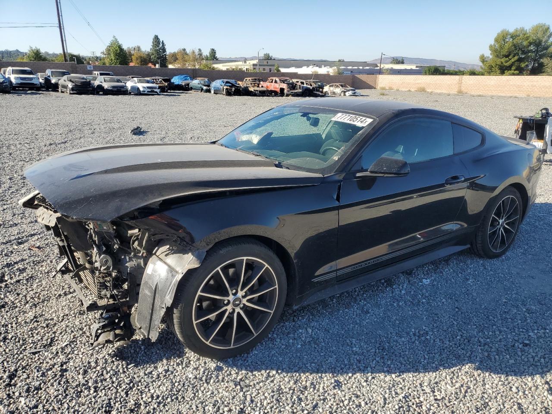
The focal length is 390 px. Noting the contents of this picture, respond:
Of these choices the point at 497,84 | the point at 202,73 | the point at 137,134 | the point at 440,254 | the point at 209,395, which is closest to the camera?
the point at 209,395

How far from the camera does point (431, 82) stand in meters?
46.6

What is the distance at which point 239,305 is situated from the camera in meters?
2.58

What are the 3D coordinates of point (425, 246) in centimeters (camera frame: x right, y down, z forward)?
(136, 35, 355)

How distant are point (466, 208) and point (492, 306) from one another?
93cm

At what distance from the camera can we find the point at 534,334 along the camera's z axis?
2998 mm

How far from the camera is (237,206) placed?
8.02 ft

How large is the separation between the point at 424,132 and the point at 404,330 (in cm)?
175

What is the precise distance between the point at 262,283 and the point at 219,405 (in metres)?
0.78

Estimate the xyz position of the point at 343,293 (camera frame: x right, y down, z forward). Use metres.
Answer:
(0.61, 0.78, 3.51)

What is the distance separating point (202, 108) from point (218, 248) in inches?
715

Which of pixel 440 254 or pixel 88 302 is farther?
pixel 440 254

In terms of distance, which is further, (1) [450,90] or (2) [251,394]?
(1) [450,90]

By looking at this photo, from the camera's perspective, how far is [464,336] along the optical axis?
295 centimetres

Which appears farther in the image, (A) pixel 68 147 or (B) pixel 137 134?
(B) pixel 137 134

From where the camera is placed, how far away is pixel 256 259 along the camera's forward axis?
2.55 m

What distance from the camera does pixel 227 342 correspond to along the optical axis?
2.59 metres

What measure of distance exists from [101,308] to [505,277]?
3.67 meters

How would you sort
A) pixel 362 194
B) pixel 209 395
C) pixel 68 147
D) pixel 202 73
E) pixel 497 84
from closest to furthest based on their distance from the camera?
pixel 209 395, pixel 362 194, pixel 68 147, pixel 497 84, pixel 202 73

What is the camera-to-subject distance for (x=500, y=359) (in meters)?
2.73

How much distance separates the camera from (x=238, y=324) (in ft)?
8.73

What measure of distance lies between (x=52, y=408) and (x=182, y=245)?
1.13m

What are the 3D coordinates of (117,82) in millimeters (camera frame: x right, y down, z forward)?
(-11558, -9105, 28531)
